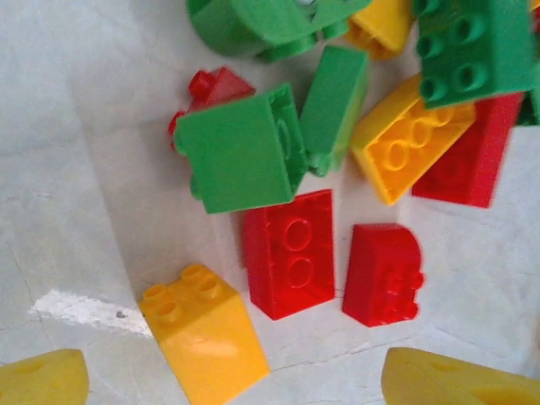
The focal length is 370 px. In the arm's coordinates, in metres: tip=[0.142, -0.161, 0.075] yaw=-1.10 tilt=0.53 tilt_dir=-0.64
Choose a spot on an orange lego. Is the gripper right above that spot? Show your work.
Orange lego: pixel (197, 319)
Going straight down, the gripper lands at: (184, 313)
Error right in the image ≈ 0.003 m
Error up in the image ≈ 0.000 m
Image right, in the arm's axes = (cos(yaw), sin(yaw)) = (cos(-1.10), sin(-1.10)) = (0.454, -0.891)
Image up, in the arm's axes = (-sin(yaw), cos(yaw)) = (0.891, 0.454)
Move = error right × image right + error up × image up = 0.003 × (0.454, -0.891) + 0.000 × (0.891, 0.454) = (0.001, -0.003) m
Target = tip + move = (0.142, -0.161) + (0.001, -0.003) = (0.143, -0.164) m
Distance to move = √(0.001² + (-0.003)²) = 0.003 m
Lined up (within 0.02 m)? 0.003 < 0.02, so yes
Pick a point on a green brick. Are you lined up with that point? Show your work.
Green brick: pixel (242, 146)
Going straight down, the gripper lands at: (184, 313)
Error right in the image ≈ 0.014 m
Error up in the image ≈ 0.054 m
Image right, in the arm's axes = (cos(yaw), sin(yaw)) = (cos(-1.10), sin(-1.10)) = (0.454, -0.891)
Image up, in the arm's axes = (-sin(yaw), cos(yaw)) = (0.891, 0.454)
Move = error right × image right + error up × image up = 0.014 × (0.454, -0.891) + 0.054 × (0.891, 0.454) = (0.054, 0.012) m
Target = tip + move = (0.142, -0.161) + (0.054, 0.012) = (0.196, -0.149) m
Distance to move = √(0.054² + 0.012²) = 0.055 m
Lined up (within 0.02 m)? 0.055 ≥ 0.02, so no
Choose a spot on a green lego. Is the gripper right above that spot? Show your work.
Green lego: pixel (273, 30)
Going straight down, the gripper lands at: (184, 313)
Error right in the image ≈ 0.029 m
Error up in the image ≈ 0.088 m
Image right, in the arm's axes = (cos(yaw), sin(yaw)) = (cos(-1.10), sin(-1.10)) = (0.454, -0.891)
Image up, in the arm's axes = (-sin(yaw), cos(yaw)) = (0.891, 0.454)
Move = error right × image right + error up × image up = 0.029 × (0.454, -0.891) + 0.088 × (0.891, 0.454) = (0.092, 0.014) m
Target = tip + move = (0.142, -0.161) + (0.092, 0.014) = (0.234, -0.147) m
Distance to move = √(0.092² + 0.014²) = 0.093 m
Lined up (within 0.02 m)? 0.093 ≥ 0.02, so no
